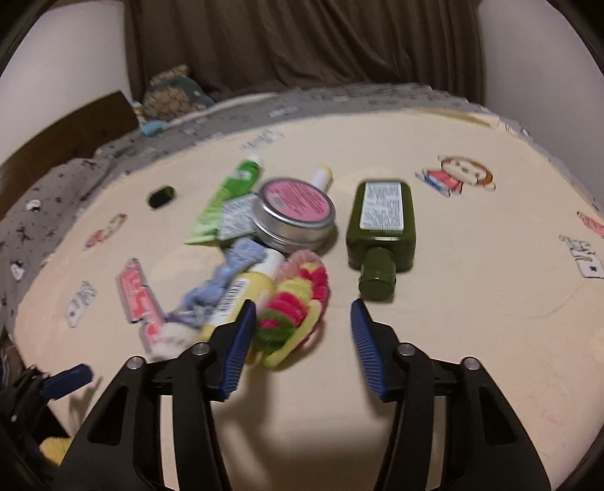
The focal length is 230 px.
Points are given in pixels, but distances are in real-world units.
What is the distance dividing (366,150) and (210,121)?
0.79 metres

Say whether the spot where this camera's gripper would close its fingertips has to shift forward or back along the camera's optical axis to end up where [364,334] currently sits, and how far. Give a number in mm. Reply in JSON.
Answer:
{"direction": "back", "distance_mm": 36}

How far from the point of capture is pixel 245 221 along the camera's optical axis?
19.3cm

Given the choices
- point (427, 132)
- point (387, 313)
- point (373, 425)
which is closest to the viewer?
point (373, 425)

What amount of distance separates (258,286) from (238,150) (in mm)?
361

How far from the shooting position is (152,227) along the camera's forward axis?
0.912 ft

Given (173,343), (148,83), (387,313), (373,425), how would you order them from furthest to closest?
(148,83), (387,313), (173,343), (373,425)

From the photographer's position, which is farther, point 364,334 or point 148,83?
point 148,83

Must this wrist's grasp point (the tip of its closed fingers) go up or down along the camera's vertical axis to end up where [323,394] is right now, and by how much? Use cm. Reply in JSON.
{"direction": "down", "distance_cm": 4.3}

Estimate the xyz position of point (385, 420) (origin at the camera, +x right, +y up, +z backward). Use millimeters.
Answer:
(44, -89, -91)

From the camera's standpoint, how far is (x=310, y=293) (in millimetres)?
139

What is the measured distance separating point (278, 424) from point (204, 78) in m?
1.85

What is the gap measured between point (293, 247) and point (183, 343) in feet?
0.33

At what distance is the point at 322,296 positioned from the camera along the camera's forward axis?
0.14 m

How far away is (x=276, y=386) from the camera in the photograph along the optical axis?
0.12 metres

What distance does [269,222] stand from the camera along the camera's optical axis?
16.9 centimetres

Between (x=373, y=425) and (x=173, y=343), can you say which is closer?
(x=373, y=425)

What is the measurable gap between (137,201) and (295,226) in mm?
396

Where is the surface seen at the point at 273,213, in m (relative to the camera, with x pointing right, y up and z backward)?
(-0.020, 0.025, -0.166)

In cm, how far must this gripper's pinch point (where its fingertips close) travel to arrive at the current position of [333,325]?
2.4

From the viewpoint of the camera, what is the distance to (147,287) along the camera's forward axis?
0.19 meters

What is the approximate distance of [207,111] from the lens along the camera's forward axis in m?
1.19

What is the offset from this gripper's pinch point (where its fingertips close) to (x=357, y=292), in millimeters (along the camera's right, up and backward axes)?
(37, 7, -24)

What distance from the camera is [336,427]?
0.09 m

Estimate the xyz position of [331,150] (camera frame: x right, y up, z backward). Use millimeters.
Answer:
(46, 148, -328)

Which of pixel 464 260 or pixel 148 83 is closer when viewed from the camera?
pixel 464 260

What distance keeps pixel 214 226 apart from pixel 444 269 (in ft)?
0.70
